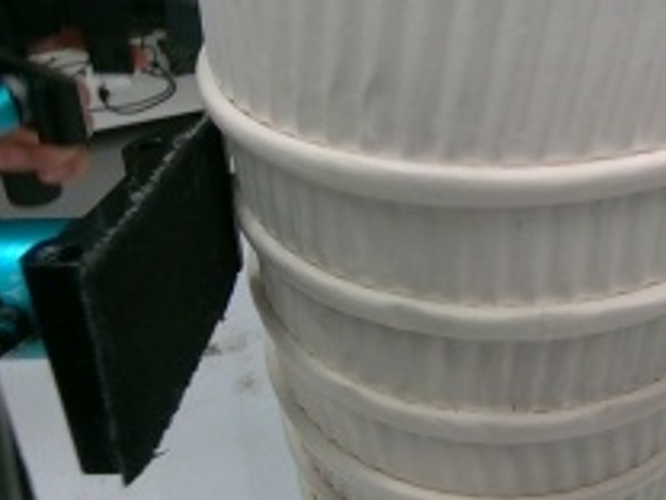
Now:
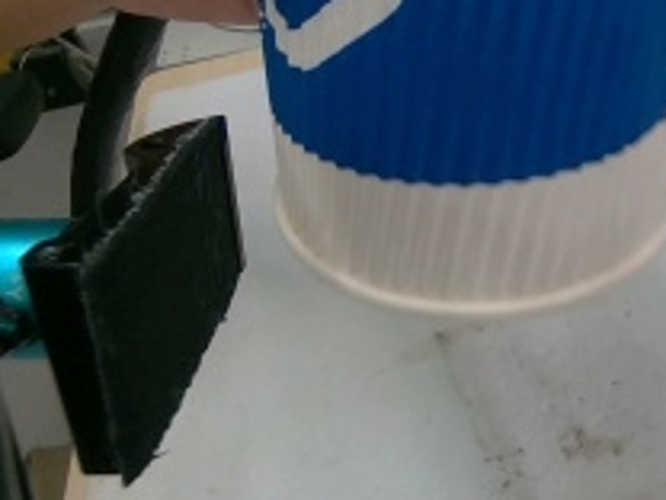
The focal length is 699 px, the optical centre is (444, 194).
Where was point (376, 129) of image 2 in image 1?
moved
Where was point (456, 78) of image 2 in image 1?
moved
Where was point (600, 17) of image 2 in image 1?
moved
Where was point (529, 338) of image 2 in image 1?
out of view
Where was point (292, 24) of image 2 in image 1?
moved
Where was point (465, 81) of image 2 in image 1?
moved
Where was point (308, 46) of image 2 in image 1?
moved
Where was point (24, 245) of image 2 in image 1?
on the gripper
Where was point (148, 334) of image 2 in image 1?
on the gripper
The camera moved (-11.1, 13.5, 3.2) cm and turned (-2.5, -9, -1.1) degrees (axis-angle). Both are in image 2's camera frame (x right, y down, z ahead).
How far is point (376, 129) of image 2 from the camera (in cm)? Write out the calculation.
In image 1: it moved, so can't triangulate
Depth ≈ 9.1 cm
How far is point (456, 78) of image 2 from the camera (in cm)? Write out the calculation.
In image 1: it moved, so can't triangulate
Depth ≈ 8.4 cm
